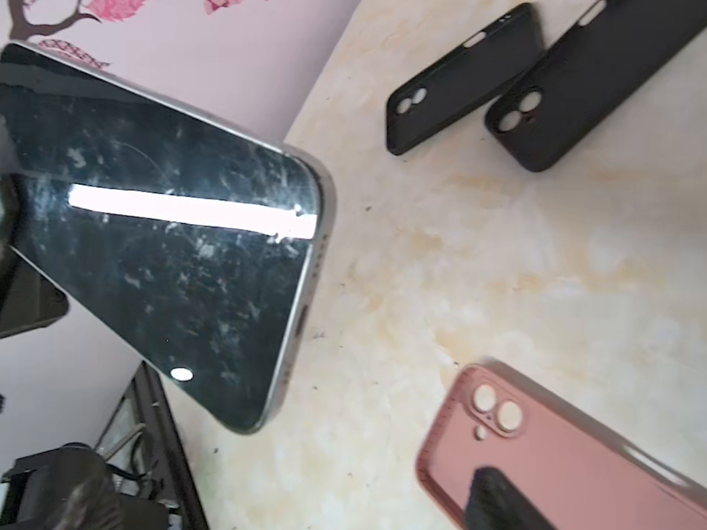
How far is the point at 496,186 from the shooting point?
35.4cm

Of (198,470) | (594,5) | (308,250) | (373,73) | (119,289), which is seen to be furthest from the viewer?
(373,73)

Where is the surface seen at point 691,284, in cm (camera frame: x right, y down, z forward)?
(15.3, 0.7, 24.7)

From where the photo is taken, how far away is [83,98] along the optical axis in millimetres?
136

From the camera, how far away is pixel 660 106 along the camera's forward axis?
0.957 feet

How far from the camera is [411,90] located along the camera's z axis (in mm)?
473

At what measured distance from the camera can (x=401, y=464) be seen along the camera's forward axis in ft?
1.042

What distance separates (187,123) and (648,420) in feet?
0.753

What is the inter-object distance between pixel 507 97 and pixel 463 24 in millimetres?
137

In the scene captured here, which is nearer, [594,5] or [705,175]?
[705,175]

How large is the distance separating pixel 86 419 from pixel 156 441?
0.220 meters

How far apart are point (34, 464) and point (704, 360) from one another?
458 millimetres

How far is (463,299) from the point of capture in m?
0.336

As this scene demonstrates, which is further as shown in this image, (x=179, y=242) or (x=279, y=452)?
(x=279, y=452)

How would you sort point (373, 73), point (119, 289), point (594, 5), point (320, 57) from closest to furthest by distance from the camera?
1. point (119, 289)
2. point (594, 5)
3. point (373, 73)
4. point (320, 57)

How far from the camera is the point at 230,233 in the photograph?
0.376 feet

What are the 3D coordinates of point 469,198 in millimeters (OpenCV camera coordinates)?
(82, -47, 368)

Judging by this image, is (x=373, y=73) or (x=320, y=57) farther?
(x=320, y=57)

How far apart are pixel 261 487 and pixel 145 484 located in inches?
7.18

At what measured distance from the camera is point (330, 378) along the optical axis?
1.304ft

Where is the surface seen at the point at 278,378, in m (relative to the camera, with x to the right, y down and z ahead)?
(-0.019, 0.025, 0.116)

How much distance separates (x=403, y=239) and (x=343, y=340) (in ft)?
0.300

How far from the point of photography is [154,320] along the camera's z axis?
133mm
